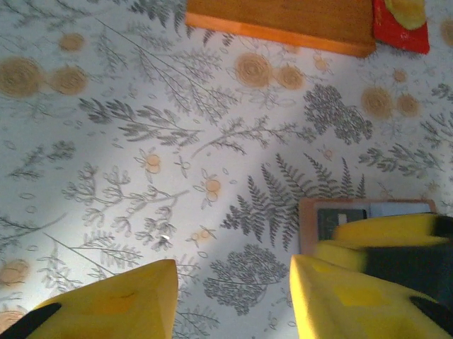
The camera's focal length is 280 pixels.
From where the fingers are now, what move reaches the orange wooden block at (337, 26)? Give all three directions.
11.6 centimetres right, 8.3 centimetres up, 27.0 centimetres forward
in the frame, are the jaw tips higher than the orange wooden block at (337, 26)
no
